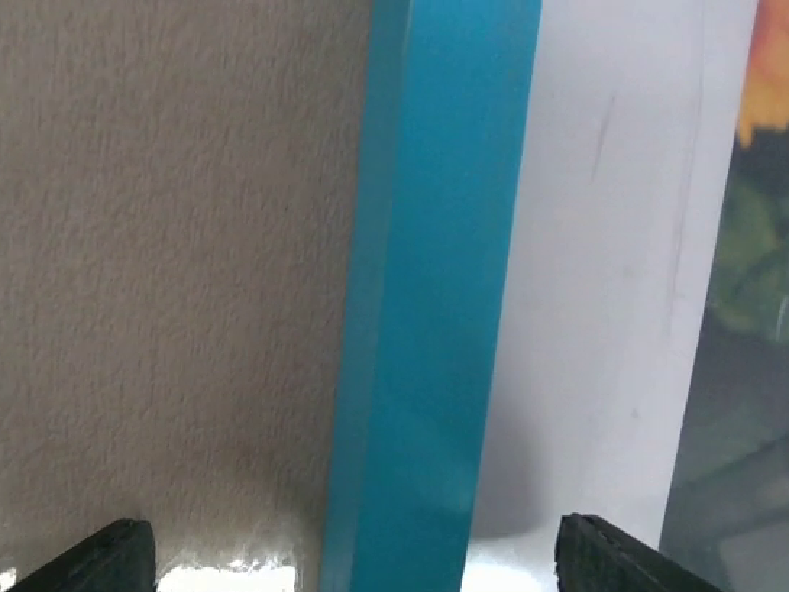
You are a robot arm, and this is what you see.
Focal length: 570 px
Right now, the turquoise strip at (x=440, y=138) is 7 cm from the gripper tips.
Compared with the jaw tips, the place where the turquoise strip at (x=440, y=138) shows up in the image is higher.
